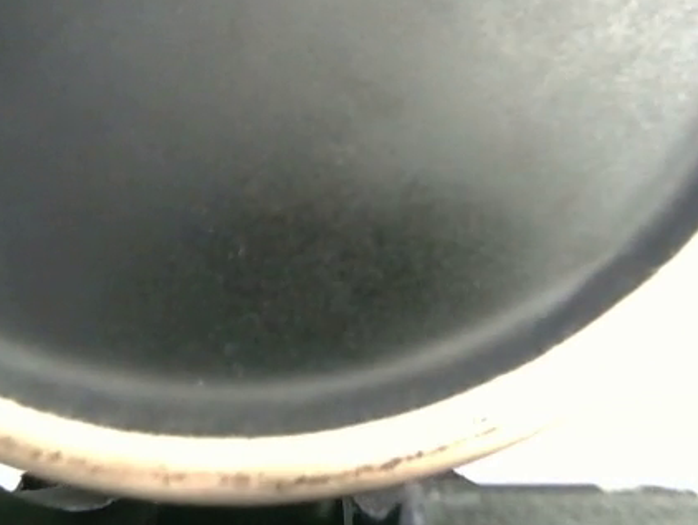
From where the picture was taken, point (x=144, y=313) is about 6.1 cm away.
From the look of it, point (x=204, y=229) is 6.1 cm from the camera.
The range from the camera to point (x=606, y=277) is 6.4 cm.
Relative to the camera, point (x=111, y=178) sits at a depth of 6.1 cm.
The image puts point (x=525, y=224) at a depth of 6.4 cm.
The estimated depth of point (x=111, y=262) from the camera is 6.1 cm.
The depth at point (x=250, y=9) is 6.2 cm.
